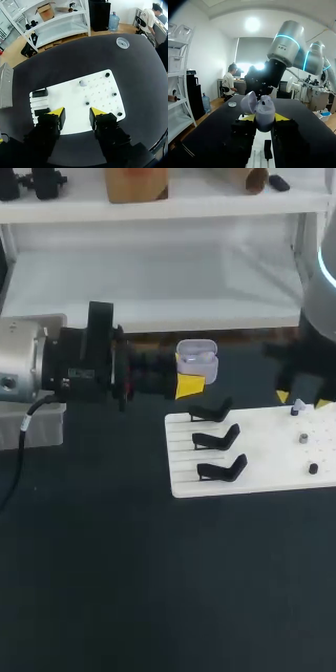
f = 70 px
distance from point (215,86) to the rounded lid located at (249,102) is roughly 2.5 m
In this image, the depth of the rounded lid located at (249,102) is roughly 0.1 m.
Out of the pale lavender-grey plastic earbud case located at (264,109) and point (215,86), closest to the camera is the pale lavender-grey plastic earbud case located at (264,109).
Of point (228,94) and point (217,98), the more distant from the viewpoint is point (217,98).
